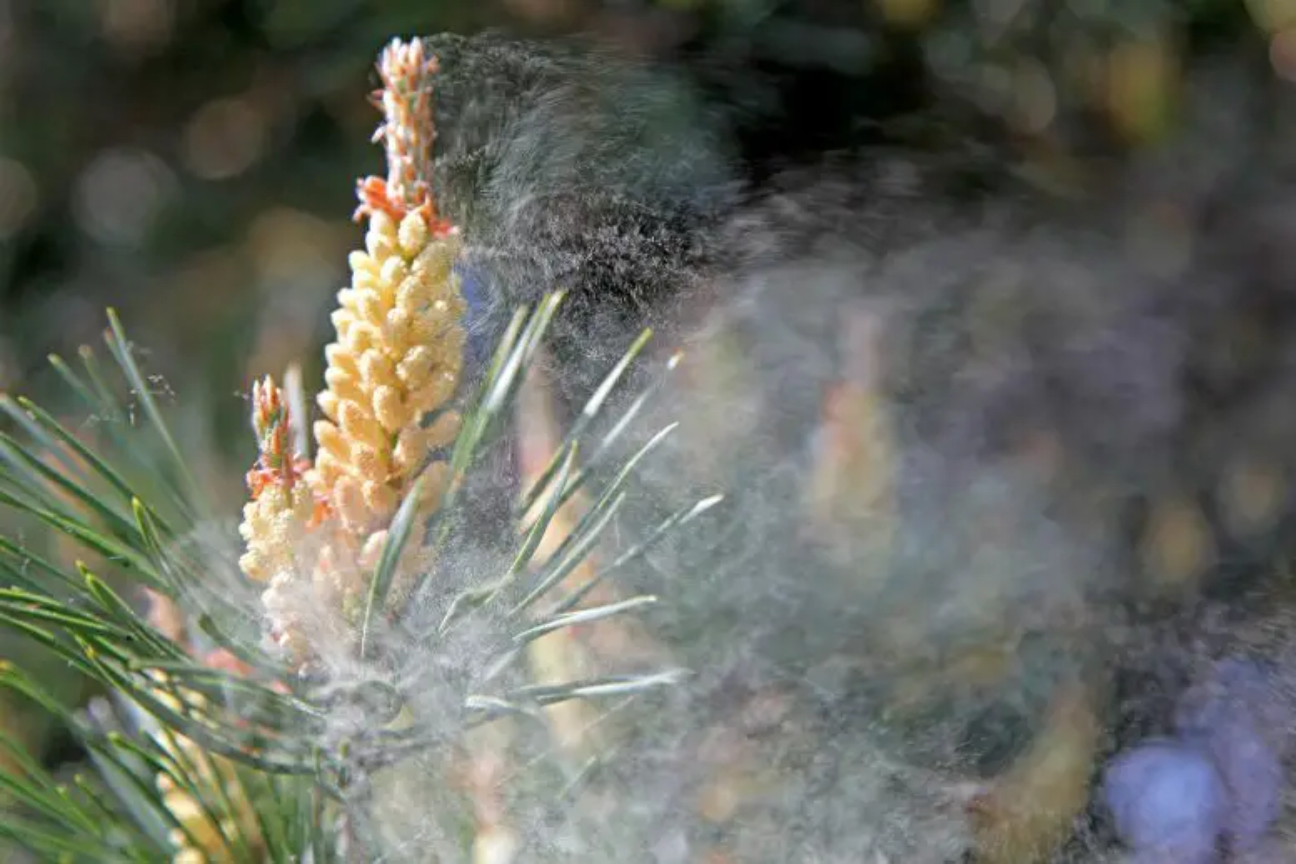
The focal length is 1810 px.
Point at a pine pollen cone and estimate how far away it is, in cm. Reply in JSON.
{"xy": [391, 372], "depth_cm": 22.9}
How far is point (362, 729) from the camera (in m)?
0.235
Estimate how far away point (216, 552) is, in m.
0.254
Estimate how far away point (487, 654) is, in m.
0.244
